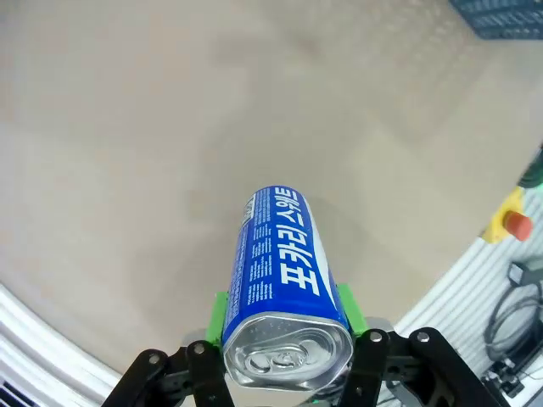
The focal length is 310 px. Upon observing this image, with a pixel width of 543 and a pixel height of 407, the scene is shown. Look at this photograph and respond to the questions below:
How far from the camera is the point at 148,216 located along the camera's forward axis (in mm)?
259

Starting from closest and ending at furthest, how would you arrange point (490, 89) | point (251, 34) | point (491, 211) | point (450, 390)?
point (450, 390) < point (251, 34) < point (490, 89) < point (491, 211)

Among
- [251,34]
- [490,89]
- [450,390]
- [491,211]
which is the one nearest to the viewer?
[450,390]

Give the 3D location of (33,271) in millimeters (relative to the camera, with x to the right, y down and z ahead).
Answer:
(-271, 72, 271)

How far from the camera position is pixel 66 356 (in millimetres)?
306

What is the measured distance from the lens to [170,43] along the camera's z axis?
21.3 centimetres

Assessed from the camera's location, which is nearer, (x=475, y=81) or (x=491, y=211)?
(x=475, y=81)

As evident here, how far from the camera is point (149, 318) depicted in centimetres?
29.5

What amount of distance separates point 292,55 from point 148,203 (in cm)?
17.4

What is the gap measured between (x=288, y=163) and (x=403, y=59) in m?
0.136

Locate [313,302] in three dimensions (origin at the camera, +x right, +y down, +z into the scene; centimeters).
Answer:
(1.5, 3.3, 10.6)

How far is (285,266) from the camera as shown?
12.2 centimetres

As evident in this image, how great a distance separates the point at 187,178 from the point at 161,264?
0.289 ft

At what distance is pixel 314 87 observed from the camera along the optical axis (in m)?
0.233

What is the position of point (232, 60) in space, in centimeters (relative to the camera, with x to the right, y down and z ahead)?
(-3.1, -11.6, 22.2)

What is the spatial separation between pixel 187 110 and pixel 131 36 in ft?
0.271

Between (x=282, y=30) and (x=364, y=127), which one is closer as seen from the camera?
(x=282, y=30)

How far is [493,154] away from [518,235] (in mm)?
179

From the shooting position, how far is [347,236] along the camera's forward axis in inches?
10.89

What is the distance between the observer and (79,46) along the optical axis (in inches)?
8.03

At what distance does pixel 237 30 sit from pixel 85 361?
0.407 m

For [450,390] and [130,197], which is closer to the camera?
[450,390]

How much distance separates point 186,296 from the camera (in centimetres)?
28.8
